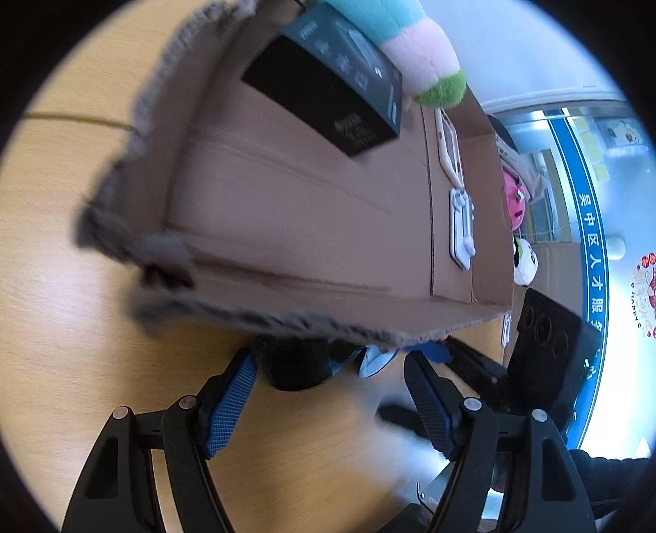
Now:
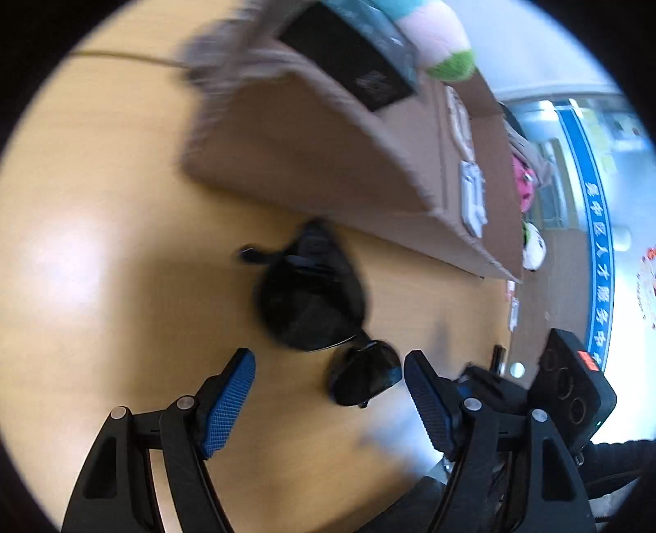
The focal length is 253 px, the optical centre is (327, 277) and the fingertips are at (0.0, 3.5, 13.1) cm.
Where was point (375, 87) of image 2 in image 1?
[352, 132]
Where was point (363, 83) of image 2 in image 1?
[339, 127]
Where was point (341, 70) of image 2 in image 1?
[313, 112]
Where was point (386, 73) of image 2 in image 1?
[366, 116]
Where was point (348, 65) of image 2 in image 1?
[322, 108]
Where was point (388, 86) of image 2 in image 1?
[368, 131]
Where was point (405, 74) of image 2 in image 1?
[388, 113]
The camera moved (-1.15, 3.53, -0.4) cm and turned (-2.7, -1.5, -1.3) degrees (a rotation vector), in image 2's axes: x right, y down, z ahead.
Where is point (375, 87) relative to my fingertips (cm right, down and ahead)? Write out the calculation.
Same point in image 1: (352, 132)
Lens distortion: too large to triangulate
Estimated depth ≈ 13.5 cm
Right of the camera ≈ 3.3 cm
Down from the camera ≈ -13.1 cm
From the fingertips = (right, down, depth) - fingertips = (3.3, -13.1, 13.5) - (0.0, 3.5, 13.1) = (3.3, -16.6, 0.4) cm
Would closing now pinch that exact spot? no
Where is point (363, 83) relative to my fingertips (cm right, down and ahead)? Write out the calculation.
Same point in image 1: (339, 127)
Lens distortion: too large to triangulate
Estimated depth ≈ 13.4 cm
Right of the camera ≈ 2.5 cm
Down from the camera ≈ -13.3 cm
From the fingertips = (right, down, depth) - fingertips = (2.5, -13.3, 13.4) - (0.0, 3.5, 13.1) = (2.5, -16.8, 0.3) cm
Would closing now pinch that exact spot? no
